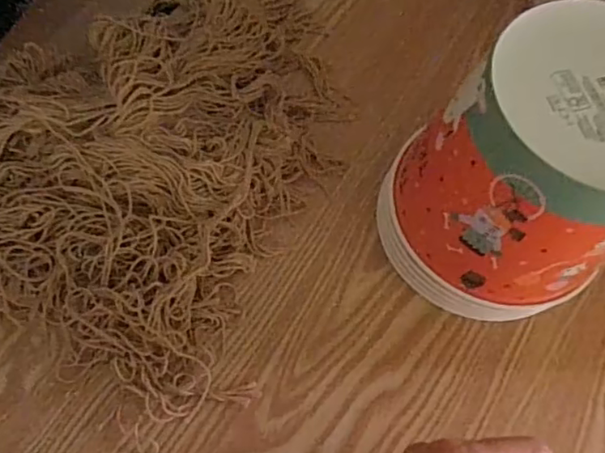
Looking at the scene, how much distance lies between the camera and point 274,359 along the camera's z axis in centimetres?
40.6

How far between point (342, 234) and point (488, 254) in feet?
0.389

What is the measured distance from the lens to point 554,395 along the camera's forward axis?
0.425 meters

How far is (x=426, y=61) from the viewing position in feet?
1.794

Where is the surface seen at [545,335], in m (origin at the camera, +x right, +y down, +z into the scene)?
(0.178, 0.081, 0.443)

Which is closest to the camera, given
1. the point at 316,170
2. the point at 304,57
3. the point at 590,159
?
the point at 590,159

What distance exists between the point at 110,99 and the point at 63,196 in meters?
0.077

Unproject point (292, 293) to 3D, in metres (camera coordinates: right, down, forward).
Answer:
(-0.008, 0.050, 0.428)

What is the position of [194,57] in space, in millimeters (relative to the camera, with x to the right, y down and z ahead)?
(-85, -132, 452)

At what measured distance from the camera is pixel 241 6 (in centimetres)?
49.6

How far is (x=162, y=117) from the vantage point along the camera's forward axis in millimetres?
414

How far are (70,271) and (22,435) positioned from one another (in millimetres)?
114

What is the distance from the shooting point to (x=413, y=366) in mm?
420

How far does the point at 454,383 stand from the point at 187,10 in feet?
1.286

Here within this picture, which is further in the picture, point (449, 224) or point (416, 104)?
point (416, 104)

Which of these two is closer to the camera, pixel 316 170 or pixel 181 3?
pixel 316 170

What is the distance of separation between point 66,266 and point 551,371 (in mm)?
355

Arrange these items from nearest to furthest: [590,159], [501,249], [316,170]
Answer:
[590,159] → [501,249] → [316,170]

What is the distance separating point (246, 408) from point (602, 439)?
0.815 feet

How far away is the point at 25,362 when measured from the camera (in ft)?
1.235

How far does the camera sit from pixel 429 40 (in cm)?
55.8

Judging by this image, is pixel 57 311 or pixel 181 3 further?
pixel 181 3

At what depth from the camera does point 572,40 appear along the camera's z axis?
34.8 centimetres
